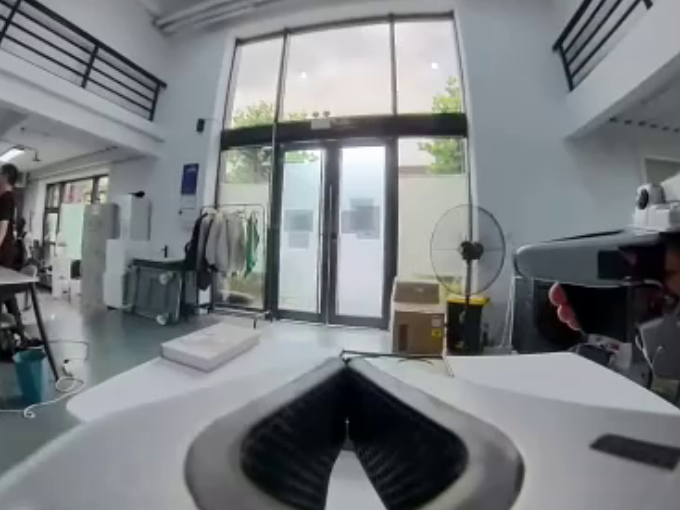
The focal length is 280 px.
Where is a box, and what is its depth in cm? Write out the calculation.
Pixel: (419, 312)
Edge pixels: (391, 317), (443, 317)
Apparent size = 443 - 391 = 52 px
Actual size: about 50.3 cm
Depth = focal length * actual size / apparent size = 280 * 50.3 / 52 = 270.8 cm
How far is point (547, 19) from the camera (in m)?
2.994
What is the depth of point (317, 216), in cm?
377.6
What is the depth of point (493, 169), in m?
3.074
